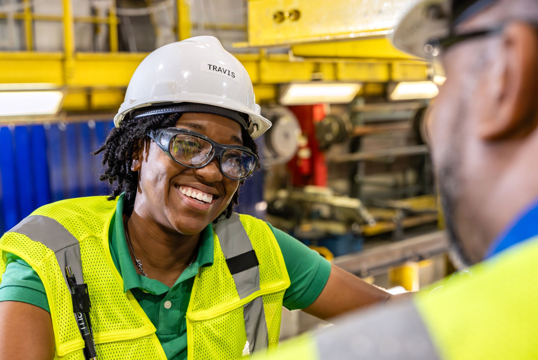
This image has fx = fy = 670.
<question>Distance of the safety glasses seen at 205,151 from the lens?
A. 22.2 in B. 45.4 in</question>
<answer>B. 45.4 in</answer>
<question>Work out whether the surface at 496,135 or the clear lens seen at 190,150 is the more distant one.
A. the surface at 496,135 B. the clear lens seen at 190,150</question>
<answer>B. the clear lens seen at 190,150</answer>
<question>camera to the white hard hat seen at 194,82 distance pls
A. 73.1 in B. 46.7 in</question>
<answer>B. 46.7 in</answer>
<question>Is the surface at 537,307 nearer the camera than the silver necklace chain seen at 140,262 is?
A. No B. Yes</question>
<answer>B. Yes</answer>
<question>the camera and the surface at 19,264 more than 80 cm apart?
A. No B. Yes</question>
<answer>B. Yes</answer>
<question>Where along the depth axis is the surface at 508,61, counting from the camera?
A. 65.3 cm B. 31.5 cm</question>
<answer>A. 65.3 cm</answer>
